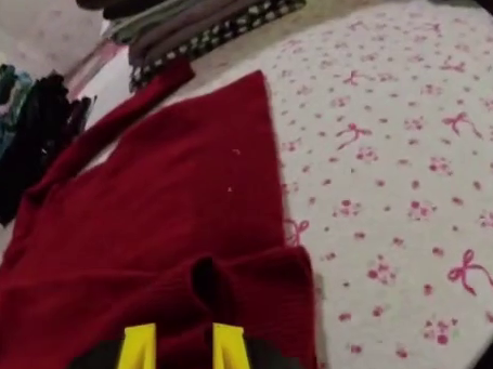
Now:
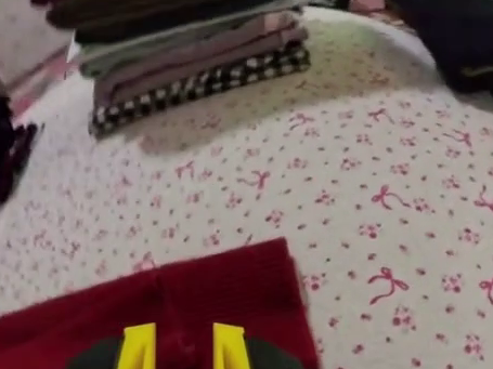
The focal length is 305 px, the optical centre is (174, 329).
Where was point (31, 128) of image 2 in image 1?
[86, 100]
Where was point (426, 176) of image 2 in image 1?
[393, 59]
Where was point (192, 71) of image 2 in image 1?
[205, 26]
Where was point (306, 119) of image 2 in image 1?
[296, 44]
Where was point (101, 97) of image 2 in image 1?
[135, 59]
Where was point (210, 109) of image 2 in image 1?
[223, 53]
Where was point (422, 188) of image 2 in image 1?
[388, 67]
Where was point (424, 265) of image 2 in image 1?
[387, 117]
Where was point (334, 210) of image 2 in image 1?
[311, 97]
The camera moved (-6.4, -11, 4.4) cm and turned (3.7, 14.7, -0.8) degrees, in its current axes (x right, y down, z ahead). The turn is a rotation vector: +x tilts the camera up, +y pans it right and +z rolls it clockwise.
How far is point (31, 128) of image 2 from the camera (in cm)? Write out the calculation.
In image 1: (86, 100)
Lens distortion: too large to triangulate
Estimated depth ≈ 59.7 cm
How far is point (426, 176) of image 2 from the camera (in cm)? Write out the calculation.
In image 1: (393, 59)
Lens distortion: too large to triangulate
Estimated depth ≈ 19.8 cm
